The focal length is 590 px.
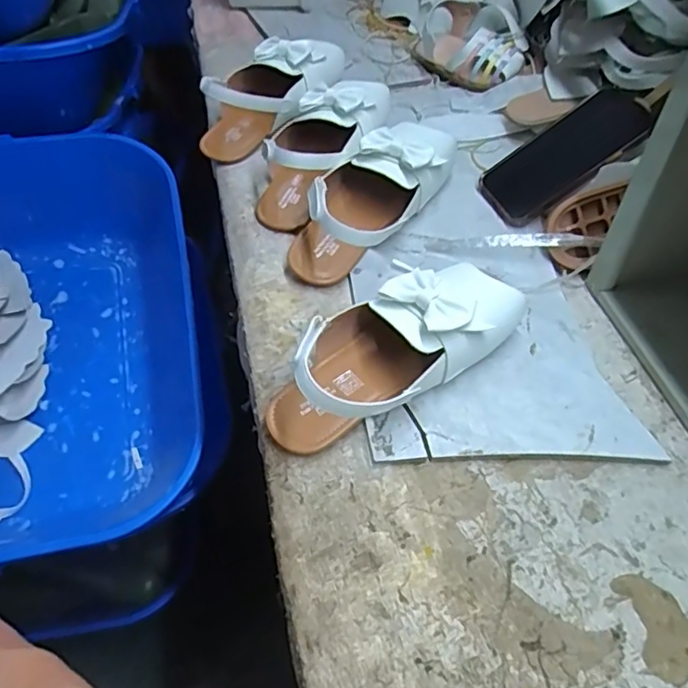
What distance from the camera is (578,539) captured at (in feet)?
1.247

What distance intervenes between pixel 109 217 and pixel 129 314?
15.7cm

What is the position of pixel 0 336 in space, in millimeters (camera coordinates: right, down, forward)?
(-465, -10, 795)

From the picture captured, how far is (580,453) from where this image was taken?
40.7 cm

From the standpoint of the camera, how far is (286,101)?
23.57 inches

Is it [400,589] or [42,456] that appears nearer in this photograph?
[400,589]

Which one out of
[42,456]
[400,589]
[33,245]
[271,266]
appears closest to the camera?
[400,589]

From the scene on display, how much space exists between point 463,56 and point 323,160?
0.257 metres

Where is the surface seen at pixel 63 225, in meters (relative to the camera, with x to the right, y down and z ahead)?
(-0.435, -0.184, 0.911)

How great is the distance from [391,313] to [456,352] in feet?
0.175

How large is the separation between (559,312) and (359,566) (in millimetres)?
264

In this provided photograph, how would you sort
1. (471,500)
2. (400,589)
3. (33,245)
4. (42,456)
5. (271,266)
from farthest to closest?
(33,245) > (42,456) > (271,266) > (471,500) > (400,589)

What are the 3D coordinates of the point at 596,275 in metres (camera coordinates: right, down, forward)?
(0.212, -0.057, 0.493)

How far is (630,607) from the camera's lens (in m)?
0.355

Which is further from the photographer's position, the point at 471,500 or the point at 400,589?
the point at 471,500

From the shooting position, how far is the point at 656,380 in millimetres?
450

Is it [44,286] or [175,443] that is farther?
[44,286]

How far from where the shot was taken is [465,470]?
0.409 metres

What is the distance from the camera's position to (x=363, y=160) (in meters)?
0.515

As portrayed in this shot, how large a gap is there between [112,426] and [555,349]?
611 mm

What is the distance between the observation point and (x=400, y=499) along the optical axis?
39.5cm

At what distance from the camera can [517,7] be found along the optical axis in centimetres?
66.9

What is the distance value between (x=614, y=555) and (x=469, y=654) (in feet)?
0.376
